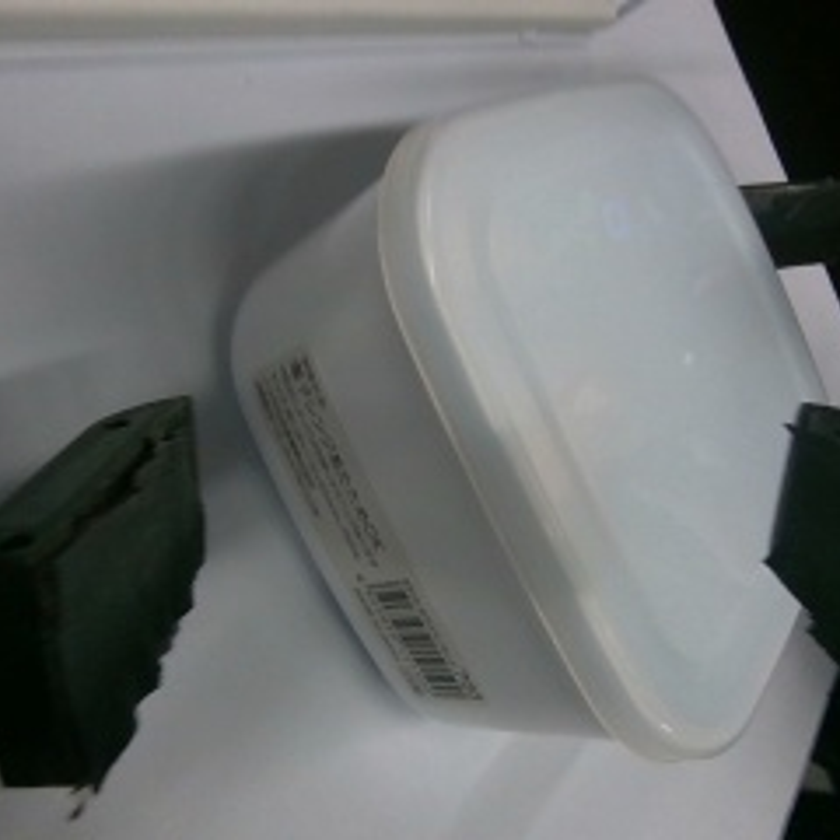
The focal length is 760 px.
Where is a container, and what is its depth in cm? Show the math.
Pixel: (589, 390)
Edge pixels: (409, 135), (706, 758)
Apparent size = √((706 − 409)² + (758 − 135)²) = 690 px
True size ≈ 10.6 cm
Depth = focal length × true size / apparent size = 760 × 10.6 / 690 = 11.7 cm
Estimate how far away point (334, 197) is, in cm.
18.4
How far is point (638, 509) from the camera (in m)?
0.12
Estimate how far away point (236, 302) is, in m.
0.16
